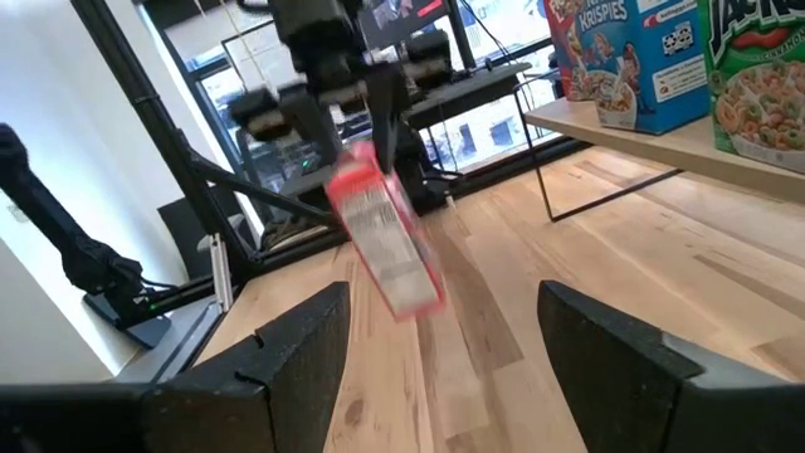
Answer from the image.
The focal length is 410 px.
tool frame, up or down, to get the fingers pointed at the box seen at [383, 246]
down

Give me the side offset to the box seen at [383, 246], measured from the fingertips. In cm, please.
left: 3 cm

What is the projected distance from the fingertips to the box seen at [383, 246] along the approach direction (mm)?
165 mm

